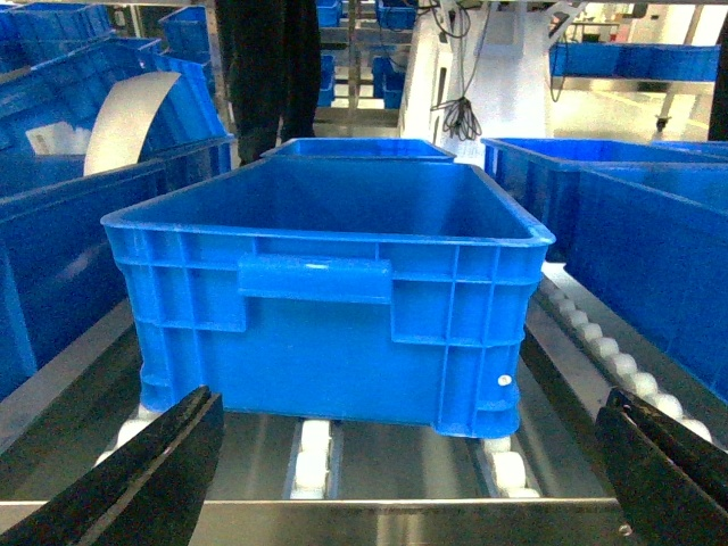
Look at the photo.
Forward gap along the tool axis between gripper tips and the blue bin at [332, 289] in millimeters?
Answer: 180 millimeters from the fingertips.
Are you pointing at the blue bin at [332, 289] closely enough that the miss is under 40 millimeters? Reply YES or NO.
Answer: NO.
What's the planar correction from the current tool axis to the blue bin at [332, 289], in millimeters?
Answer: You'd move 33 millimeters to the left and 85 millimeters down.
